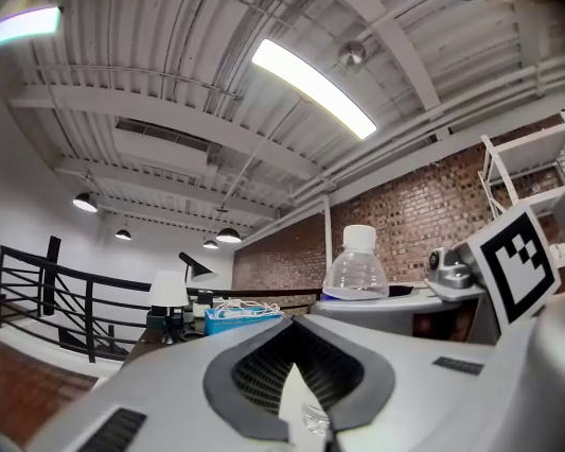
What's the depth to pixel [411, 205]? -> around 5.1 feet
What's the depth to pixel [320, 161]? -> around 8.0 feet
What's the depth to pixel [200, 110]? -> around 5.2 feet
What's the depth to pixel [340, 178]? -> around 7.2 feet
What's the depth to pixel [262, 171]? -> around 8.8 feet
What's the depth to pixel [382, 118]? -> around 5.1 feet
